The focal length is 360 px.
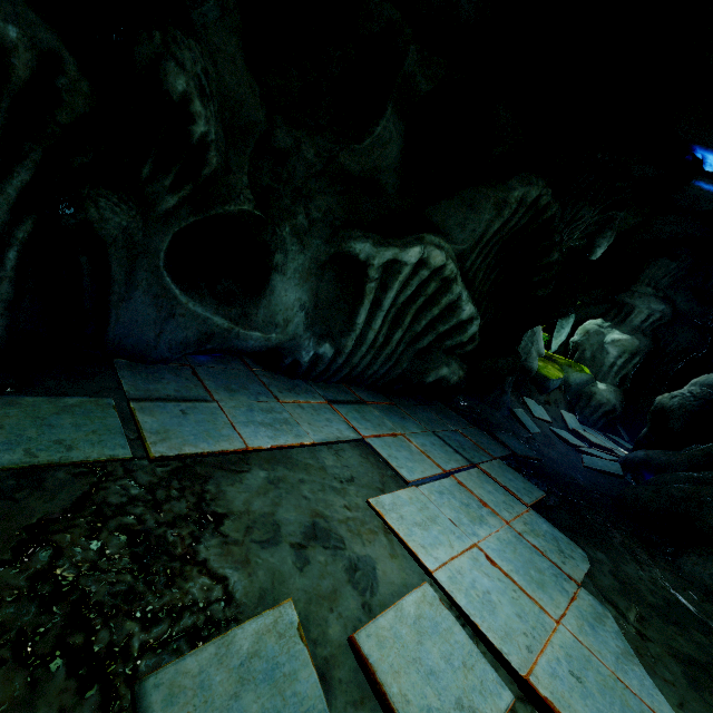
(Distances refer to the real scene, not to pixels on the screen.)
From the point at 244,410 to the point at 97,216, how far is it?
215 centimetres

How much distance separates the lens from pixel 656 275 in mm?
11625

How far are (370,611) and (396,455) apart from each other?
6.87ft

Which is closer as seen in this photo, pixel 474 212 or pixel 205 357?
pixel 205 357

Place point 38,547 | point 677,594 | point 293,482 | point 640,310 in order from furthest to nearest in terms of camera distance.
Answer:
point 640,310, point 677,594, point 293,482, point 38,547

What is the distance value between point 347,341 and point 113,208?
9.51 ft

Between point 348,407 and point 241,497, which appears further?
point 348,407

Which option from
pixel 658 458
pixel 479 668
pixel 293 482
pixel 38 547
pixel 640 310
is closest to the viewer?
pixel 38 547

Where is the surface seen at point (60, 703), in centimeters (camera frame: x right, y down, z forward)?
(-123, 145, 149)

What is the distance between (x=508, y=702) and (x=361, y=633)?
0.98m

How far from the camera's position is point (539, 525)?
4203 millimetres

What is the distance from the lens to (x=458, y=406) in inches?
301

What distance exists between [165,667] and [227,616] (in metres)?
0.36

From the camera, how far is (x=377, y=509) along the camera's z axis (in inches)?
127

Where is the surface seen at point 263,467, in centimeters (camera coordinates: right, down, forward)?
(-82, 98, 316)

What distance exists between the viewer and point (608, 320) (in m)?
12.8

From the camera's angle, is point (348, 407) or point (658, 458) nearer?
point (348, 407)

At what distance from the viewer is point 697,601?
383 cm

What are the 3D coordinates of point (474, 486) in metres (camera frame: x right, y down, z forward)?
(1.46, 1.61, 4.42)

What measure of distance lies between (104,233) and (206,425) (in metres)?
1.86

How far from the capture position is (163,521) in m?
2.26

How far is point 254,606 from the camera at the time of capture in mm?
2059

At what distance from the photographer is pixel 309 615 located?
217cm
